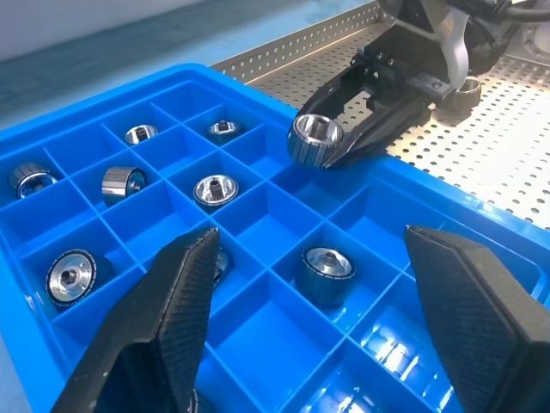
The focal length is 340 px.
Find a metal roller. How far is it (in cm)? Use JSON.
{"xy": [123, 181], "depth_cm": 26.1}
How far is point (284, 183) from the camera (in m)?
0.264
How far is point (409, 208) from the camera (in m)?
0.226
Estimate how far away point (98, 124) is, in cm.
30.5
